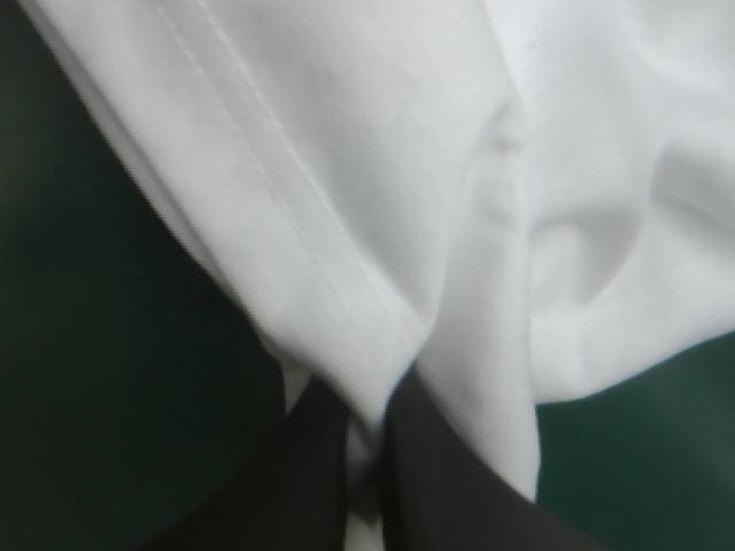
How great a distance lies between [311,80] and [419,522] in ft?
0.239

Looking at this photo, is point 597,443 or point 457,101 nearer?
point 457,101

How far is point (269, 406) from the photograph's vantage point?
0.135 m

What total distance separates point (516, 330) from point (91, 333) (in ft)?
0.302

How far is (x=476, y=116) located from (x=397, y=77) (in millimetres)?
20

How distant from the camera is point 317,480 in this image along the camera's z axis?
73 mm

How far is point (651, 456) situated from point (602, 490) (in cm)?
1.9

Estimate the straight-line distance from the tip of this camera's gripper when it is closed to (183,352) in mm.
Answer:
41

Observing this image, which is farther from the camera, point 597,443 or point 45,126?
point 597,443

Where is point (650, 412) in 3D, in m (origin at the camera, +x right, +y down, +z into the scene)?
(0.084, 0.049, 0.168)

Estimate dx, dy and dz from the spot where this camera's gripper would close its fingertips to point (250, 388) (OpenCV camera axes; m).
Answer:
(-0.027, 0.001, 0.011)

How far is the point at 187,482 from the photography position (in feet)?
0.457

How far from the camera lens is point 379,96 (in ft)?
0.346

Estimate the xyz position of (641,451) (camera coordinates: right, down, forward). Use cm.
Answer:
(8.5, 6.3, 17.5)

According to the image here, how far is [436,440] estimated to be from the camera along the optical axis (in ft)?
0.274

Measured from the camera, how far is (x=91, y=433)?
0.127m

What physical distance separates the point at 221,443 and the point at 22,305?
54 mm

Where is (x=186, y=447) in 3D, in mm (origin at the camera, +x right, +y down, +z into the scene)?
(-41, 47, 135)

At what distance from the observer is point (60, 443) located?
4.99 inches

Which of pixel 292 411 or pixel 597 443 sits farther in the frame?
pixel 597 443

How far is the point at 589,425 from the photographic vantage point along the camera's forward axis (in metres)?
0.164

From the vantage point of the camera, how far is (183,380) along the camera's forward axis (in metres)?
0.126

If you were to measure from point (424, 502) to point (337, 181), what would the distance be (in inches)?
2.34

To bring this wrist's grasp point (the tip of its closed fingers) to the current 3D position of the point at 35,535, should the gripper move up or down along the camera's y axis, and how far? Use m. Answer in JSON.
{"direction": "down", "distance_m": 0.037}

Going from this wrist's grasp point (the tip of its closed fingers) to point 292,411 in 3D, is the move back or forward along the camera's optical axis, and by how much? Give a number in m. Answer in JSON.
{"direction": "back", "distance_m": 0.028}
